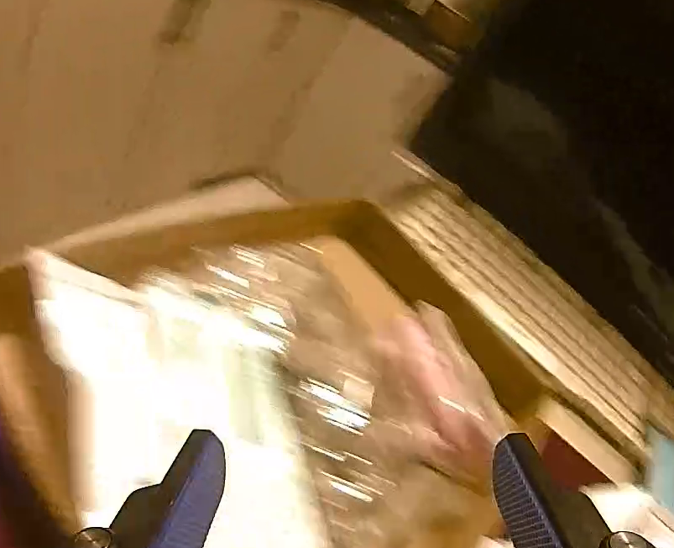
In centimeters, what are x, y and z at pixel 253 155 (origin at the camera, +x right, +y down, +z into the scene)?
(-27.5, -39.3, 168.7)

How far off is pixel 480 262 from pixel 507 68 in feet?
0.570

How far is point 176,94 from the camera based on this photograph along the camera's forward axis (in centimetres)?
116.2

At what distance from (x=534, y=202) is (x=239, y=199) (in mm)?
1315

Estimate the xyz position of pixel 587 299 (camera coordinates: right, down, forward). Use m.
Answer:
(0.241, 0.021, 0.463)

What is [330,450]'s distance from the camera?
20.9 centimetres

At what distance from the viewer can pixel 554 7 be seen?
14.88 inches

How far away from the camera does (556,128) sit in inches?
16.42

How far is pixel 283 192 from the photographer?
1806 mm

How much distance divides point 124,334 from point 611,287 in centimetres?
43.2

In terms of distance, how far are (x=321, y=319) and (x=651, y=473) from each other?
1.089 ft

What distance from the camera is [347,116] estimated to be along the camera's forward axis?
1637mm

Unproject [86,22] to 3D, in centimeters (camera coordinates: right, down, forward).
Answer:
(-45.5, -46.8, 79.6)

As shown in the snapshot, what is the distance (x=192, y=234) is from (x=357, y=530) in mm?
162

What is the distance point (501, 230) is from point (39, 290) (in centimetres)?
40.2

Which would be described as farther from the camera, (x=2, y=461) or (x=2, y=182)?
(x=2, y=182)

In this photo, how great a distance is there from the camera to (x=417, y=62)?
1508 millimetres

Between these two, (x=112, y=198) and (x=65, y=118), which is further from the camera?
(x=112, y=198)

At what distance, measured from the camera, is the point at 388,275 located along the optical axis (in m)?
0.384

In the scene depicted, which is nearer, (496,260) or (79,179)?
(496,260)

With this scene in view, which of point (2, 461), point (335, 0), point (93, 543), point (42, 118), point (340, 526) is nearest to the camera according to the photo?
point (93, 543)

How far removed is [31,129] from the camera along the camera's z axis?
2.799 feet

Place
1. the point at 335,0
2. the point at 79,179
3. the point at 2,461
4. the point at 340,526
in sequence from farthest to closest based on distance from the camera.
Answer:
the point at 335,0 > the point at 79,179 > the point at 340,526 > the point at 2,461
